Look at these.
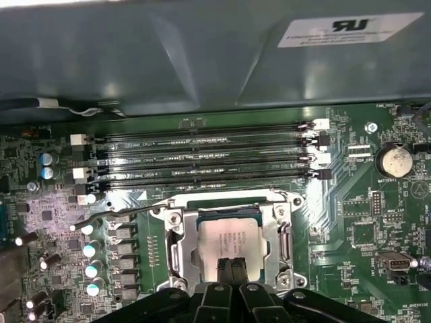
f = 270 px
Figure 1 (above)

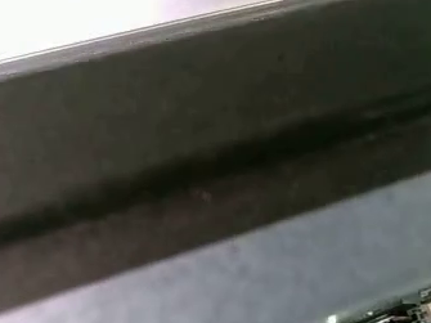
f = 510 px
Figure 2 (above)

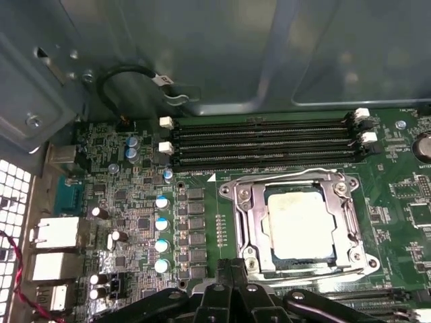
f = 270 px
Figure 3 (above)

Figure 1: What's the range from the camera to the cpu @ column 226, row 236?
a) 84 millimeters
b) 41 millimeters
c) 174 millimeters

c) 174 millimeters

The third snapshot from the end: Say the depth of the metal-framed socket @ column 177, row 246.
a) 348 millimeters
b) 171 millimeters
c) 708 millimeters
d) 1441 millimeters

b) 171 millimeters

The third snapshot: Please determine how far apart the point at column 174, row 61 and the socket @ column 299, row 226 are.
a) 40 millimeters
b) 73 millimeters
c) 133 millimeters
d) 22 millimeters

c) 133 millimeters

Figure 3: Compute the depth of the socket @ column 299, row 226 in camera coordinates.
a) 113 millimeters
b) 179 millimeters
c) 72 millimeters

b) 179 millimeters

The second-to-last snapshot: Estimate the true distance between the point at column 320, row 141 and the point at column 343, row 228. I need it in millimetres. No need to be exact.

5 millimeters.

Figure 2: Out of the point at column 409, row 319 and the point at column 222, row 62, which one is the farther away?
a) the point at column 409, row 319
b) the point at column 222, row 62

a) the point at column 409, row 319

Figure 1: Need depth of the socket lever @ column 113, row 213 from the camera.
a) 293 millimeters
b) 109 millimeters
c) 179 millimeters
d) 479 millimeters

c) 179 millimeters

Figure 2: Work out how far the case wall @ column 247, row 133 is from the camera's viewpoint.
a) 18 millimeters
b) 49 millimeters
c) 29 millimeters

c) 29 millimeters

